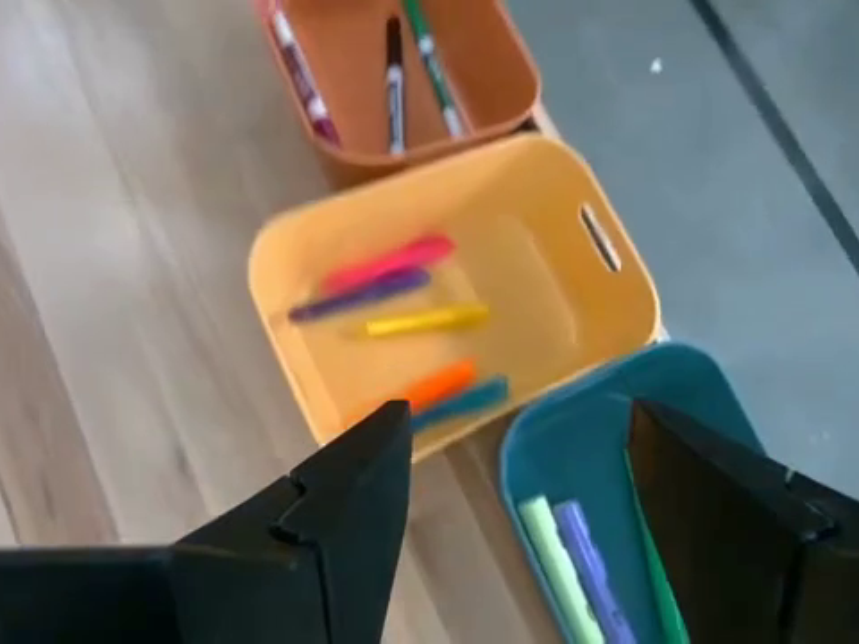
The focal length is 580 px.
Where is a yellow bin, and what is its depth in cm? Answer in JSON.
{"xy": [543, 262], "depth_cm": 40.5}
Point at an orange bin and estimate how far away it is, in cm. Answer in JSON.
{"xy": [484, 34], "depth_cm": 38.7}
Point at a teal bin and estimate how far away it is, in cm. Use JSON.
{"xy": [562, 448], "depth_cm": 37.4}
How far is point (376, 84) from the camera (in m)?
0.417
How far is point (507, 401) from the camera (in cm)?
36.6
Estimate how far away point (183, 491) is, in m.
0.320
